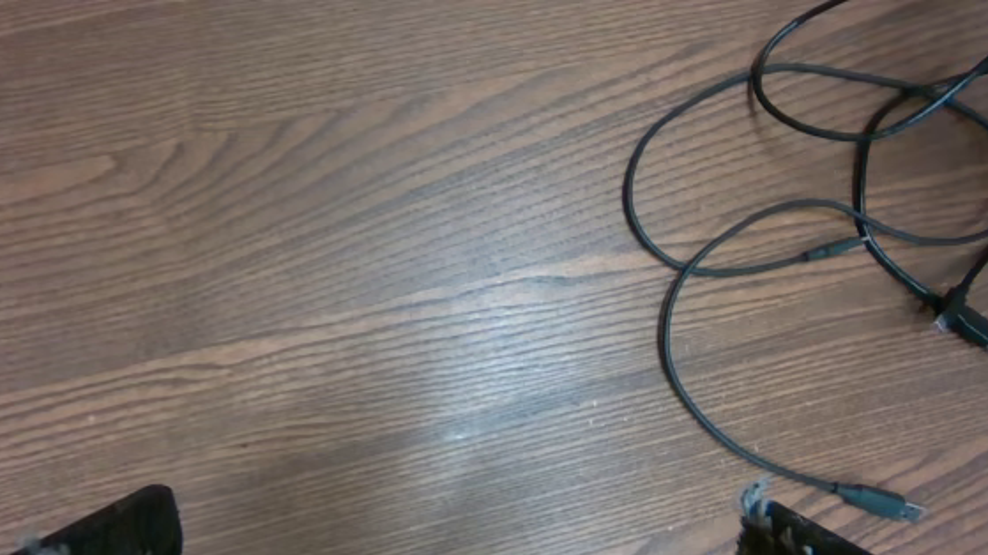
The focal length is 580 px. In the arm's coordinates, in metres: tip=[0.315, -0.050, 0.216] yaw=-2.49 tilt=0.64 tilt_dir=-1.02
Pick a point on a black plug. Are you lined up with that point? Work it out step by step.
Black plug: pixel (958, 319)
Where the gripper would land, going straight down: (434, 453)
Offset right in the picture: about 0.317 m
Offset up in the picture: about 0.081 m
Picture right, in the arm's axes = (cos(yaw), sin(yaw)) = (cos(-2.49), sin(-2.49)) = (-0.795, -0.606)
Picture up, in the arm's axes = (-sin(yaw), cos(yaw)) = (0.606, -0.795)
Move = offset right * picture right + offset up * picture up = 0.317 * (-0.795, -0.606) + 0.081 * (0.606, -0.795) = (-0.203, -0.256) m
Target = tip + move = (0.315, -0.050) + (-0.203, -0.256) = (0.112, -0.306) m
Length of the move = sqrt((-0.203)^2 + (-0.256)^2) = 0.327 m
Lined up (within 0.02 m)? 0.327 >= 0.02, so no
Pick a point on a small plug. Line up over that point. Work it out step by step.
Small plug: pixel (868, 497)
Where the gripper would land, going straight down: (434, 453)
Offset right in the picture: about 0.249 m
Offset up in the picture: about -0.024 m
Picture right, in the arm's axes = (cos(yaw), sin(yaw)) = (cos(-2.49), sin(-2.49)) = (-0.795, -0.606)
Picture up, in the arm's axes = (-sin(yaw), cos(yaw)) = (0.606, -0.795)
Move = offset right * picture right + offset up * picture up = 0.249 * (-0.795, -0.606) + (-0.024) * (0.606, -0.795) = (-0.212, -0.132) m
Target = tip + move = (0.315, -0.050) + (-0.212, -0.132) = (0.103, -0.182) m
Length of the move = sqrt((-0.212)^2 + (-0.132)^2) = 0.250 m
Already lined up (within 0.02 m)? 0.250 >= 0.02, so no
